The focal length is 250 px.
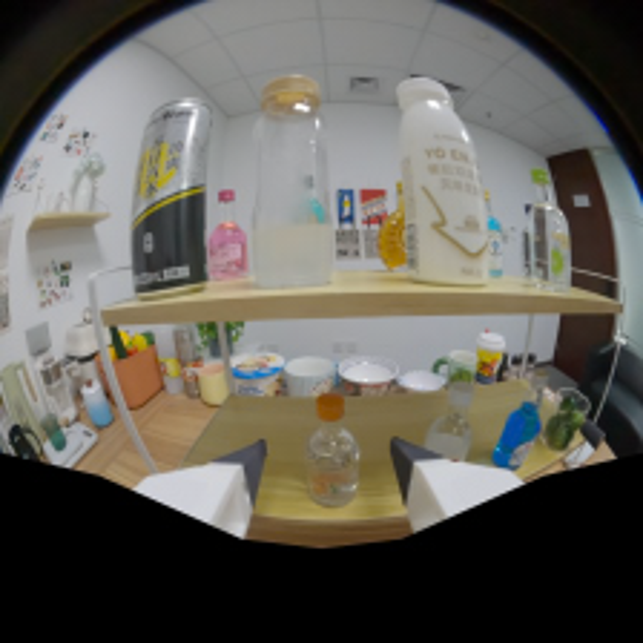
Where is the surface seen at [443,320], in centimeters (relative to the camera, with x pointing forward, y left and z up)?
(192.7, -101.7, 2.6)

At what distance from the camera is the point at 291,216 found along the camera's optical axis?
0.115 meters

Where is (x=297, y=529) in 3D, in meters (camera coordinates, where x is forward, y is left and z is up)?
(0.257, 0.034, -0.287)

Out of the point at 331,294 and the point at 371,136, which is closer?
the point at 331,294

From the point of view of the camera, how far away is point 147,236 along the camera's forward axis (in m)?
0.113

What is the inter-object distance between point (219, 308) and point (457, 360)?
62.8cm

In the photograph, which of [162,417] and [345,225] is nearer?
[162,417]

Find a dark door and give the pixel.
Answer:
(601,216)

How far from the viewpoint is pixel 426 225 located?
0.382 feet

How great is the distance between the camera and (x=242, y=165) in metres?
1.705

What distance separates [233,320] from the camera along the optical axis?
0.364 feet

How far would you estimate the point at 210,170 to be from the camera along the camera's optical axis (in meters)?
1.518

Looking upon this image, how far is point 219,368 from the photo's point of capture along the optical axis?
61.4 cm

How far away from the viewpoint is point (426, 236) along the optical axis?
0.118 m

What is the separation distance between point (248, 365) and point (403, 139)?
548 mm

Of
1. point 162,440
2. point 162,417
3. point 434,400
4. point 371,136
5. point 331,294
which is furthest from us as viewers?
point 371,136

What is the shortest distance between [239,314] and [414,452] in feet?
0.345

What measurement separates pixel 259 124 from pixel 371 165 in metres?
1.972
